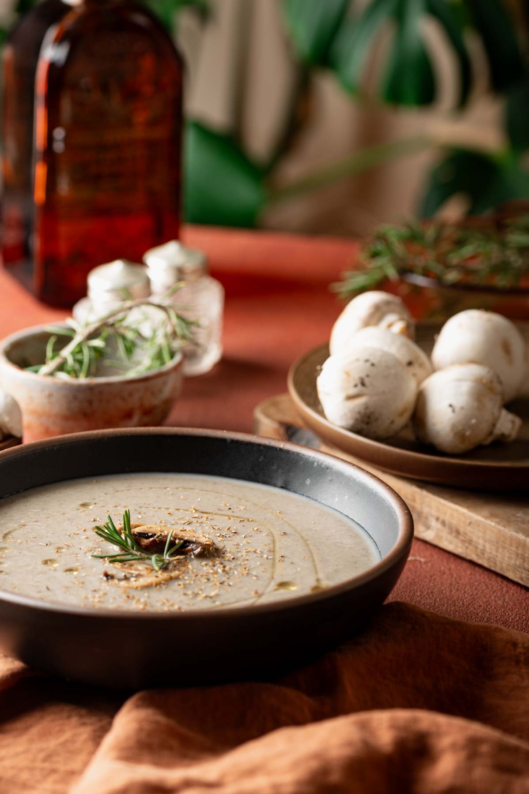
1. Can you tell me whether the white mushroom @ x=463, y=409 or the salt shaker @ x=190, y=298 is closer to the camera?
The white mushroom.
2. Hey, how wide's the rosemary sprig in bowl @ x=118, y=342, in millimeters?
37 mm.
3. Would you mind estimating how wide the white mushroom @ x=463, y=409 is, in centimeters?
4.5 cm.
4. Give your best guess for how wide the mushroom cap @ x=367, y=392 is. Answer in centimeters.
5.0 cm.
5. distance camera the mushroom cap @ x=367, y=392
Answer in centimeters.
75.8 cm.
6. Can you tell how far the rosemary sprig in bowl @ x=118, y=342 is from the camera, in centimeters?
85.4 cm.
